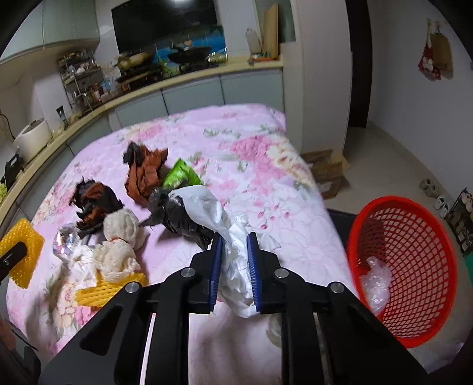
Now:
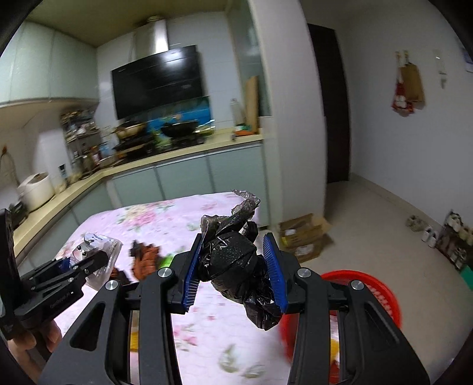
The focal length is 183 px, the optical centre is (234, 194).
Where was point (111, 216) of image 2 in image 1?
[110, 139]
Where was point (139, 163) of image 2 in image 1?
[145, 90]
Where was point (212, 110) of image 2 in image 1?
[225, 39]
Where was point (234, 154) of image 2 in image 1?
[250, 80]
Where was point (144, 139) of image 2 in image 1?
[150, 68]
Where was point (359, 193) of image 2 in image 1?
[376, 143]
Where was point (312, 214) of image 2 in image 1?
[331, 151]
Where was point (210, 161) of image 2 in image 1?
[223, 86]
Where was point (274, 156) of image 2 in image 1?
[296, 82]
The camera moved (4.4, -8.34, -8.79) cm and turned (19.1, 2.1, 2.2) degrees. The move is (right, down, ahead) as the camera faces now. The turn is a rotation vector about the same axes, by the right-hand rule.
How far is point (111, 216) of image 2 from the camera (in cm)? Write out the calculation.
Same point in image 1: (110, 139)
Lens distortion: too large to triangulate
Depth ≈ 55.6 cm
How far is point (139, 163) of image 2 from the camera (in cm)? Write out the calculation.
Same point in image 1: (145, 90)
Lens distortion: too large to triangulate
Depth ≈ 111.7 cm
